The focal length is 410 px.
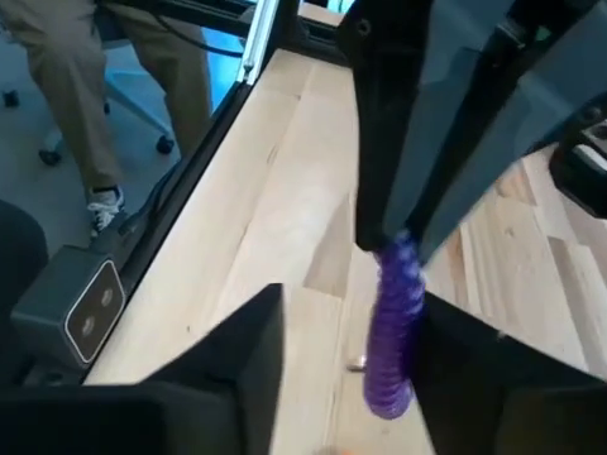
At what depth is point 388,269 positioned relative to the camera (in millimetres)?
88

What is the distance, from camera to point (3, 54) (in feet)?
5.709

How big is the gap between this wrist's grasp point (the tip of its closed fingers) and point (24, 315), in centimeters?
15.7

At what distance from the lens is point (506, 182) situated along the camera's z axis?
16.86 inches

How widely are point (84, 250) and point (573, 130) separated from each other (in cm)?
21.4

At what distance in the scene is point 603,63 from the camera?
0.097 m

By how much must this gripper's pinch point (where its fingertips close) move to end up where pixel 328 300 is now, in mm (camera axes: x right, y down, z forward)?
(5, 32, 176)

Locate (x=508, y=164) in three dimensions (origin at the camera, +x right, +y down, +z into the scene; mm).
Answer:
(49, -15, 97)

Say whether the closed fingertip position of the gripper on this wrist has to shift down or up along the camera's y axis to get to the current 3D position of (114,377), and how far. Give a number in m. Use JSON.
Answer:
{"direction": "down", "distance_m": 0.064}

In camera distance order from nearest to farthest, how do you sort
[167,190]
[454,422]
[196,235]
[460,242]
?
[454,422]
[196,235]
[167,190]
[460,242]

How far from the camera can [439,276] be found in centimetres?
32.0

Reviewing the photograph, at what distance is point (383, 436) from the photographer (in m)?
0.229

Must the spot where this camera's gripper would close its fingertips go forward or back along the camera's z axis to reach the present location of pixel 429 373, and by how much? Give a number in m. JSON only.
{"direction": "back", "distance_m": 0.023}

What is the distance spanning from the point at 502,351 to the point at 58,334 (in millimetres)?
188

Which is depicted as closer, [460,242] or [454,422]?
[454,422]

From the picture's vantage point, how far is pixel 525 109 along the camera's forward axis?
0.321 feet

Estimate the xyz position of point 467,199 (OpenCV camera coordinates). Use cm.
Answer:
(3.8, -0.7, 9.4)

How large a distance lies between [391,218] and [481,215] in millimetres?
329

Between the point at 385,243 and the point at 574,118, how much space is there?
6.4 cm

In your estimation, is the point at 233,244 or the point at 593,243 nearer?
the point at 233,244

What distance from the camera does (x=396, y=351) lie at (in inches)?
3.67

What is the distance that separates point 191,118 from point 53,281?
3.823 ft

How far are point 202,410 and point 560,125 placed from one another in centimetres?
10.7

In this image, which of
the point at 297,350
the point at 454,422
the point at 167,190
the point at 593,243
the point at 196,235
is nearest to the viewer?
the point at 454,422

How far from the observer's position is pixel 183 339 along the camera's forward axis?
0.245 m

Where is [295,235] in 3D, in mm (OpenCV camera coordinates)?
(-6, 6, 318)
